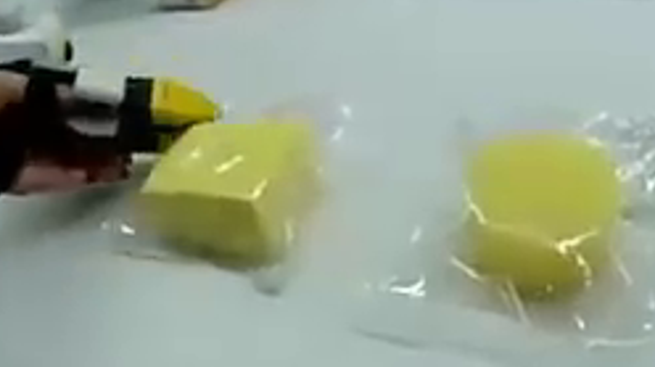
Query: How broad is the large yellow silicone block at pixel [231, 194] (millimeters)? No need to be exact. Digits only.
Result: 101
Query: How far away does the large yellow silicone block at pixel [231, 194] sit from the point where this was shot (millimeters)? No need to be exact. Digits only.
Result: 291
